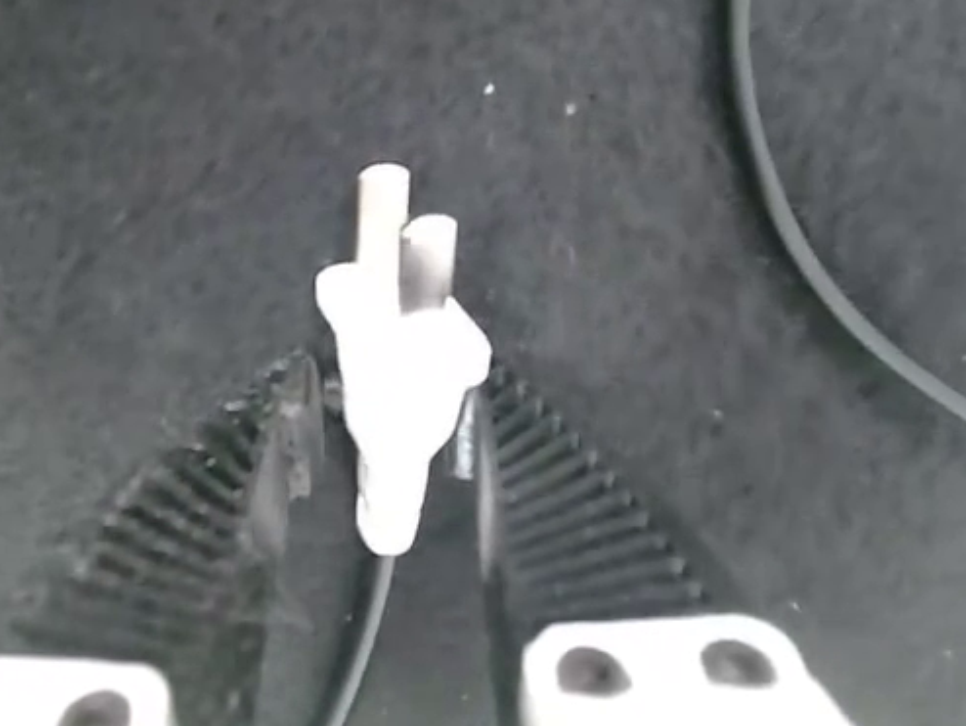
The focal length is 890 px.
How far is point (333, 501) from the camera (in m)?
0.125
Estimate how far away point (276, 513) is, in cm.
10.8
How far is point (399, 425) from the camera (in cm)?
11.5
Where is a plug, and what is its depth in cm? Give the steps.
Pixel: (401, 347)
Endpoints: (338, 369), (488, 341)
Apparent size = √((488 - 338)² + (369 - 341)²) = 153 px
True size ≈ 2.0 cm
Depth = focal length × true size / apparent size = 890 × 2.0 / 153 = 11.6 cm
